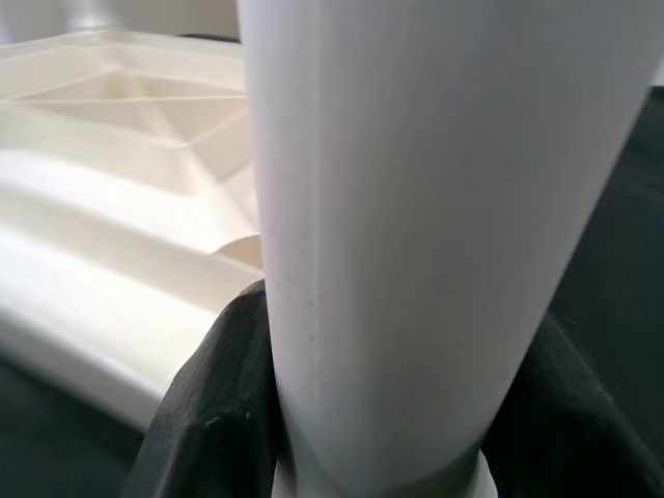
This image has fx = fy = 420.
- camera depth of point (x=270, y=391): 2.4 inches.
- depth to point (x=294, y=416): 2.4 inches.
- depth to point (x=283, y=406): 2.5 inches.
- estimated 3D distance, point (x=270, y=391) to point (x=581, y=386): 1.7 inches.
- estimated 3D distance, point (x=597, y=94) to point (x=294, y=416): 2.2 inches.
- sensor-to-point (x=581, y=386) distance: 2.2 inches.
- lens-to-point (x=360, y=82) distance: 1.8 inches.
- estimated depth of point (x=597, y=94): 1.7 inches.
